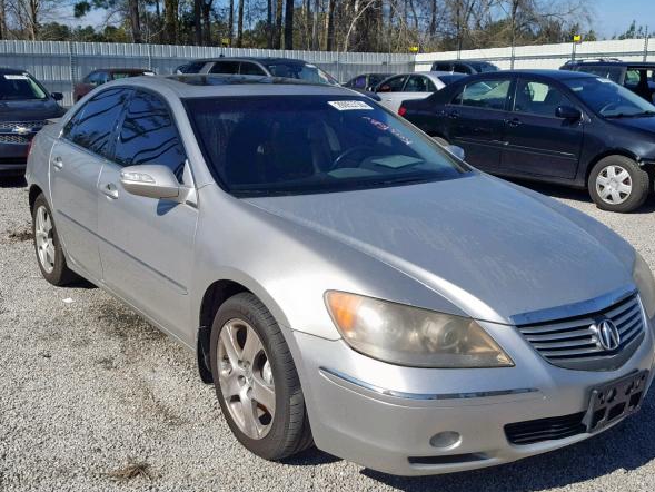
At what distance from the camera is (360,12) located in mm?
33791

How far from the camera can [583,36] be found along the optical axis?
44077 mm

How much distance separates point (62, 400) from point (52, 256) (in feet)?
5.96

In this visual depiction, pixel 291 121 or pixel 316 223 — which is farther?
pixel 291 121

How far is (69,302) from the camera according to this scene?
196 inches

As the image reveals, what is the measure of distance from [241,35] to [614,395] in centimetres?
4774

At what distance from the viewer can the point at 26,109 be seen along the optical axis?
33.2 ft

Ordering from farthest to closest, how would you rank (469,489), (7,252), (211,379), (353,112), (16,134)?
1. (16,134)
2. (7,252)
3. (353,112)
4. (211,379)
5. (469,489)

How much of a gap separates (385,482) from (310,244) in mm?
1009

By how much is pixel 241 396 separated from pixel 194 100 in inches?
63.6

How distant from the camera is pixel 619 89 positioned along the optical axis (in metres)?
9.27

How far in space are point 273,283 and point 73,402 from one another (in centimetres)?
146

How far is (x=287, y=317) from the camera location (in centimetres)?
268

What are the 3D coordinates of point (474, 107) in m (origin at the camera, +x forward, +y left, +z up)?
(9.79, -2.00, 1.89)

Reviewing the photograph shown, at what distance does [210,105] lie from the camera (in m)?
3.79

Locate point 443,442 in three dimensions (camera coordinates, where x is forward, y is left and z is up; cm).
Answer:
(250, -40, -68)

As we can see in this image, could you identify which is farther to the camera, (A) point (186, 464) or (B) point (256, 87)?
(B) point (256, 87)

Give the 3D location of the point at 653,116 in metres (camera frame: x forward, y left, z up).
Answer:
(8.84, -4.03, 1.60)

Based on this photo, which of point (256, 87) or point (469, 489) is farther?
point (256, 87)

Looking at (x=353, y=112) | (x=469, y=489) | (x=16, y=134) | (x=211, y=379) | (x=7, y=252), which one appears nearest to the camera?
(x=469, y=489)

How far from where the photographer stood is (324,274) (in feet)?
8.75

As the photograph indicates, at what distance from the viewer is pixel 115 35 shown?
156ft

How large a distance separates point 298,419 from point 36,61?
75.9 ft
